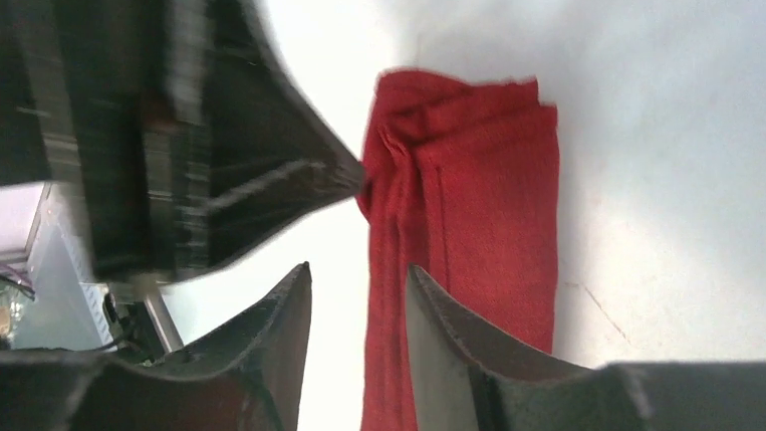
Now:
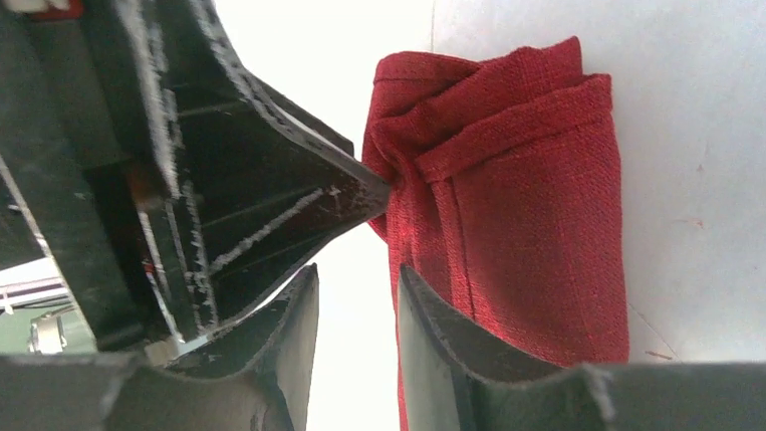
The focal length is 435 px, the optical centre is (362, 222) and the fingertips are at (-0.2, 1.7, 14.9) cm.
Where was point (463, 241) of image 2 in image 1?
[443, 219]
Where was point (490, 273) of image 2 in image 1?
[462, 248]
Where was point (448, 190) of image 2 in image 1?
[435, 176]
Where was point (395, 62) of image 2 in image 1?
[404, 75]
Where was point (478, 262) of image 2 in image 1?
[453, 238]
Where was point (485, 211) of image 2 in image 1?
[462, 196]
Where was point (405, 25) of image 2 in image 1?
[391, 50]
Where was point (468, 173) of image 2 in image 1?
[452, 165]
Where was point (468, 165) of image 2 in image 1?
[453, 158]
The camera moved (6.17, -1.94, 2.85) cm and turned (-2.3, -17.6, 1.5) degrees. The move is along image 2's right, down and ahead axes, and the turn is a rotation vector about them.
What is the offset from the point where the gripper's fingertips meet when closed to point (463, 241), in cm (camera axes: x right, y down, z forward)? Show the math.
In image 1: (443, 219)
Lens distortion: small
Corrected for the turn = (443, 219) rotated by (2.3, 17.6, -1.5) degrees = (595, 196)
Disparity in x = 595 − 463 = 132 px
Pixels from centre = 595 − 362 = 233 px
Depth = (focal length × move right − pixels from centre × move ahead) ÷ disparity = (435 × 6.17 − 233 × 2.85) ÷ 132 = (2683.95 − 664.05) ÷ 132 = 2019.9 ÷ 132 = 15.3 cm
Right of the camera = (x − centre x) × depth ÷ focal length = (463 − 362) × 15.3 ÷ 435 = 3.6 cm
Down from the camera = (y − centre y) × depth ÷ focal length = (241 − 222) × 15.3 ÷ 435 = 0.7 cm
Offset = (right, down, depth) − fingertips = (3.6, 0.7, 15.3) − (-0.2, 1.7, 14.9) = (3.8, -1.0, 0.4) cm
Is that point where the fingertips would close? maybe
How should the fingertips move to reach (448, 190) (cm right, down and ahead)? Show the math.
In image 1: (435, 176)
Lens distortion: small
Corrected for the turn = (435, 176) rotated by (2.3, 17.6, -1.5) degrees = (584, 148)
Disparity in x = 584 − 448 = 136 px
Pixels from centre = 584 − 362 = 222 px
Depth = (focal length × move right − pixels from centre × move ahead) ÷ disparity = (435 × 6.17 − 222 × 2.85) ÷ 136 = (2683.95 − 632.7) ÷ 136 = 2051.25 ÷ 136 = 15.1 cm
Right of the camera = (x − centre x) × depth ÷ focal length = (448 − 362) × 15.1 ÷ 435 = 3.0 cm
Down from the camera = (y − centre y) × depth ÷ focal length = (190 − 222) × 15.1 ÷ 435 = -1.1 cm
Offset = (right, down, depth) − fingertips = (3.0, -1.1, 15.1) − (-0.2, 1.7, 14.9) = (3.2, -2.8, 0.2) cm
Is that point where the fingertips would close? no
